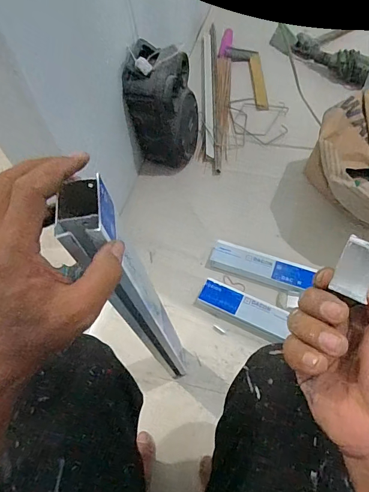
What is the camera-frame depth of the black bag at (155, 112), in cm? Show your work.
Edges: (146, 40), (171, 169)
True span parallel to the image plane: about 34.8 cm
Span in pixels = sqrt((171 - 146)^2 + (169 - 40)^2) = 131 px
Focal length: about 360 px
Distance from the camera = focal length * true span / span in pixels = 360 * 34.8 / 131 = 95.6 cm
